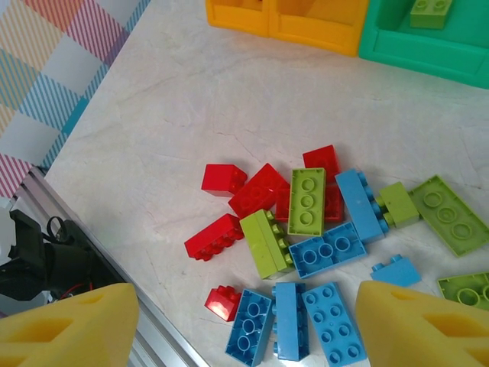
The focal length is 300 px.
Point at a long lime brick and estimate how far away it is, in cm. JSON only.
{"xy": [444, 210], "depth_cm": 25.0}
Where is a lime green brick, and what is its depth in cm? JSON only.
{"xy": [306, 209], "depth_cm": 28.6}
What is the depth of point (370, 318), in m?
0.084
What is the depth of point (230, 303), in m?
0.292
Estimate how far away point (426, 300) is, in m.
0.074
